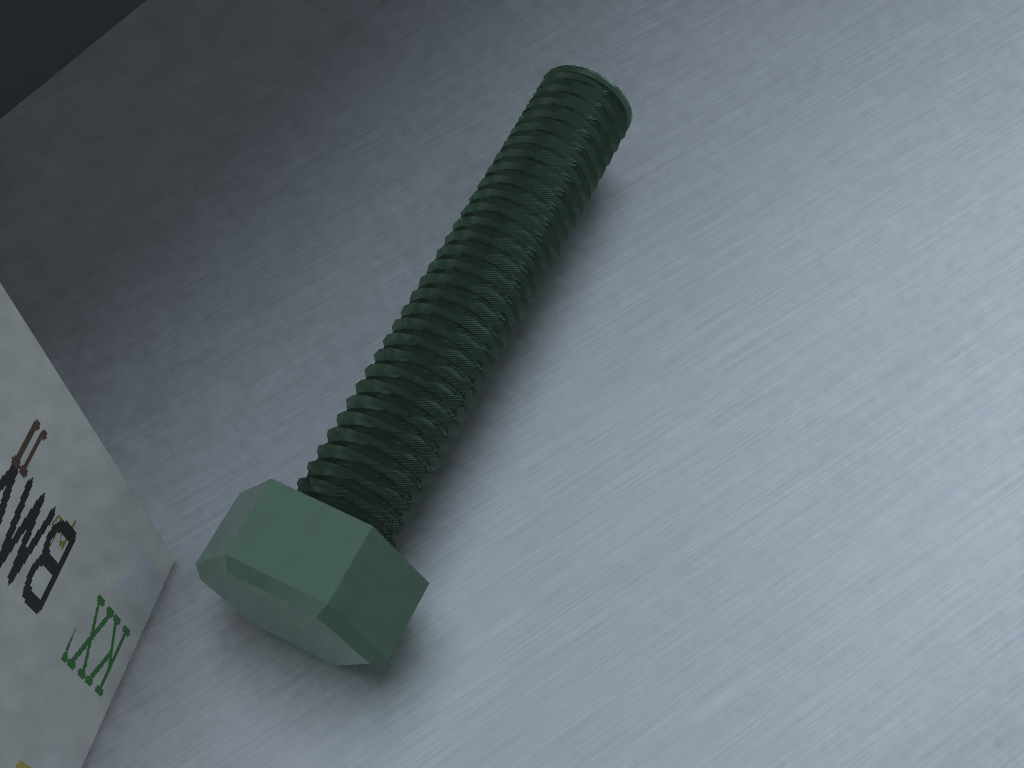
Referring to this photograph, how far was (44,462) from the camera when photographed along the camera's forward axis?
18.1cm

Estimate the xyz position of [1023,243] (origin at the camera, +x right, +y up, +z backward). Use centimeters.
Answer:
(10.1, 2.8, -27.2)

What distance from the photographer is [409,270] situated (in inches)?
10.58

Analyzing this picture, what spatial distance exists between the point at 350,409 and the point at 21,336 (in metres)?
0.073

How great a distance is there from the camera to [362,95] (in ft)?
0.946

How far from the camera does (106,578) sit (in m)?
0.213

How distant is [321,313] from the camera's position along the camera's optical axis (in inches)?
10.41

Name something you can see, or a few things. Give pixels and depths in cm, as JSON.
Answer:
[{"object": "bolt", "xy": [416, 394], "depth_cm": 23.0}]

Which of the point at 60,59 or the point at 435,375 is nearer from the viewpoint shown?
the point at 435,375

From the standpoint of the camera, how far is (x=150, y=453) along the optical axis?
0.251m

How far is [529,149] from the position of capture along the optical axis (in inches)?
9.96

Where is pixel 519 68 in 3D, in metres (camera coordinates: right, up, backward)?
(0.002, 0.067, -0.292)

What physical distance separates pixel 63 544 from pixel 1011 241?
0.615 feet

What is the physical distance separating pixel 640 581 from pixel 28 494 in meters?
0.107

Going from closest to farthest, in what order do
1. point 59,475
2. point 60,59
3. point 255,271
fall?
point 59,475
point 255,271
point 60,59

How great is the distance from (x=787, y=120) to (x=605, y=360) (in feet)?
0.227

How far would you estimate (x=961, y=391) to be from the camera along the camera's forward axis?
0.843ft

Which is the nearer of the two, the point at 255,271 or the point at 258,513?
the point at 258,513
